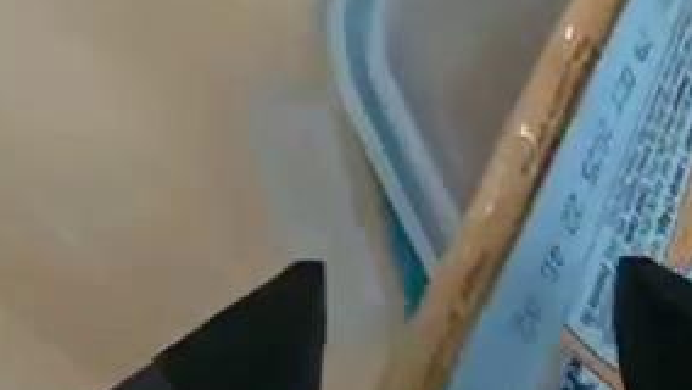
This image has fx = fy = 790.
Q: Estimate the distance between the camera and the spot at pixel [624, 315].
A: 9.9 cm
Q: How far is the spot at pixel [47, 347] from where the picture was taken?
A: 17.1 cm
Q: Camera distance of the spot at pixel [147, 269]?
A: 17.1 cm
Q: What's the camera depth reading for the spot at pixel [366, 291]?
A: 17.4 cm
Q: I need to know: is the spot at pixel [257, 142] over 7.1 cm from the camera? Return a boolean.
A: true
Q: Find the depth of the spot at pixel [205, 191].
A: 17.1 cm
Q: How far away from the viewer does the spot at pixel [118, 310] sit?
A: 17.1 cm
Q: How far is the spot at pixel [47, 347] from the spot at pixel [205, 191]?
A: 4.6 cm
